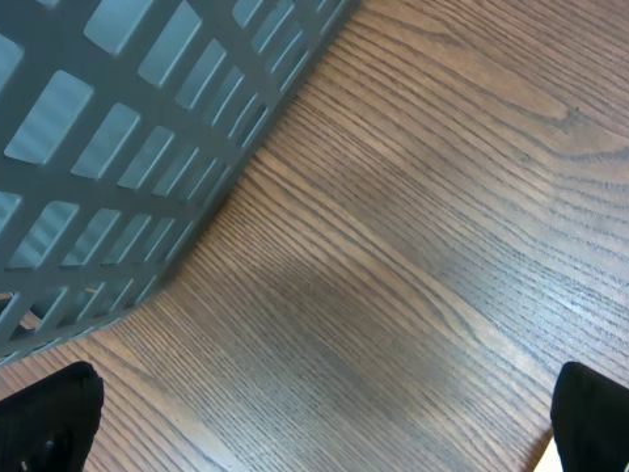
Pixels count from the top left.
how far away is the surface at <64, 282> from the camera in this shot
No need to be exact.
0.16 metres
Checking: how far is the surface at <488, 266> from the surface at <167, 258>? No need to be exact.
0.18 metres
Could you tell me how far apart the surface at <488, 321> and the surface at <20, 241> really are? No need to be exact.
0.22 metres
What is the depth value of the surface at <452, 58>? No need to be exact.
0.26 metres
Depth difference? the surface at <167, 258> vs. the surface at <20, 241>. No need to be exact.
0.11 metres
